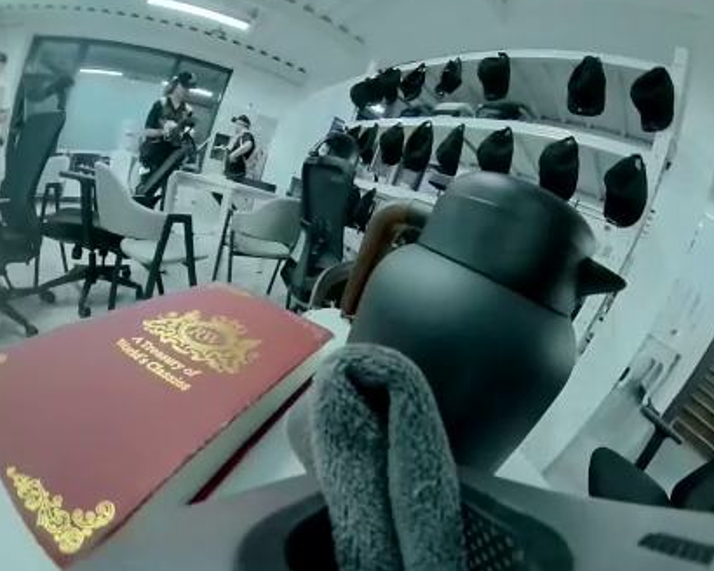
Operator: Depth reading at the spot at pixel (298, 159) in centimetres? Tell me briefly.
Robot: The spot at pixel (298, 159) lies at roughly 459.4 cm from the camera.
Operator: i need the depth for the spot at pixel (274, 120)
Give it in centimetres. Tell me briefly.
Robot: From where the picture was taken, the spot at pixel (274, 120) is about 413.9 cm away.
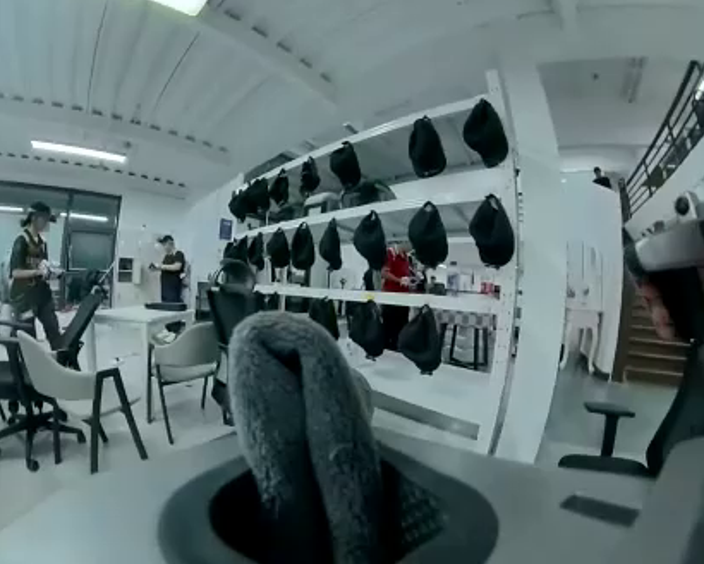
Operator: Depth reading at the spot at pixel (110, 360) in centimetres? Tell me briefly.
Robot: The spot at pixel (110, 360) lies at roughly 217.4 cm from the camera.
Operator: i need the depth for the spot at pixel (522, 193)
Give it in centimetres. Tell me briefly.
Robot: From where the picture was taken, the spot at pixel (522, 193) is about 124.5 cm away.
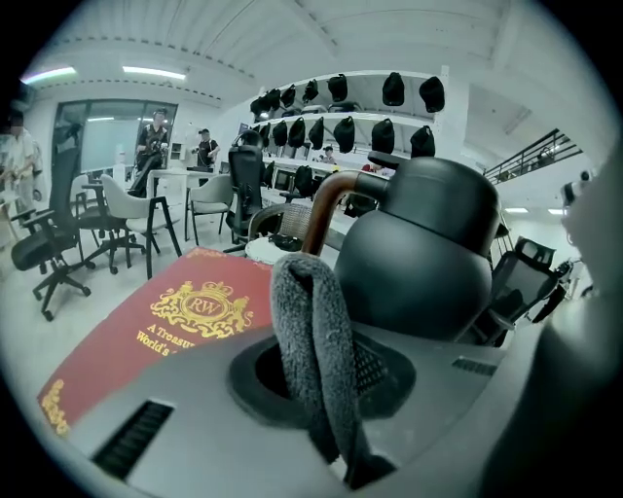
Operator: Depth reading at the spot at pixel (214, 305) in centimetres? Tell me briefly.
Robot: The spot at pixel (214, 305) lies at roughly 12.8 cm from the camera.
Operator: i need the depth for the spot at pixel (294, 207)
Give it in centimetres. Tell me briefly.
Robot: From where the picture was taken, the spot at pixel (294, 207) is about 112.9 cm away.
